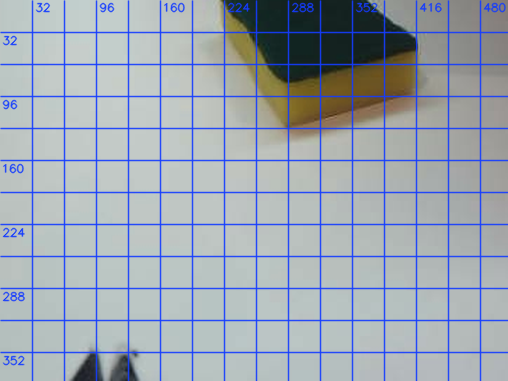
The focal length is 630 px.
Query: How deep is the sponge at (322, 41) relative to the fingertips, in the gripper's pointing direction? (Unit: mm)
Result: 233 millimetres.
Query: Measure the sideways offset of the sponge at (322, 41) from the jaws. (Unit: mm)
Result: 83 millimetres right.
